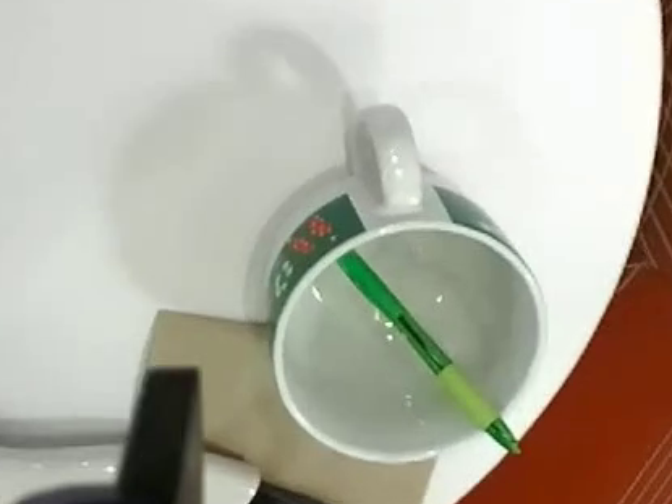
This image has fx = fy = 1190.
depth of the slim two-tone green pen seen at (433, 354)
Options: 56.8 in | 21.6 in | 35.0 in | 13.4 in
21.6 in

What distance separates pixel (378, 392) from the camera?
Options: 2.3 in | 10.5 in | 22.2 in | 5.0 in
22.2 in

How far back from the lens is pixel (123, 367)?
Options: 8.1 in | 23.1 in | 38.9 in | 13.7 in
23.1 in

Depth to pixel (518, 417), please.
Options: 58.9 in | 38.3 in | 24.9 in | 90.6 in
24.9 in

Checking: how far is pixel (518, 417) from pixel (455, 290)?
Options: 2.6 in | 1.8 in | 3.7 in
3.7 in

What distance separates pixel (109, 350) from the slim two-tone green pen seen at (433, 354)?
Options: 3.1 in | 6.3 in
6.3 in

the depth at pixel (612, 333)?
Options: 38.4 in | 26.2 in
38.4 in

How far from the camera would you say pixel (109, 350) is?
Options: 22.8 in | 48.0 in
22.8 in

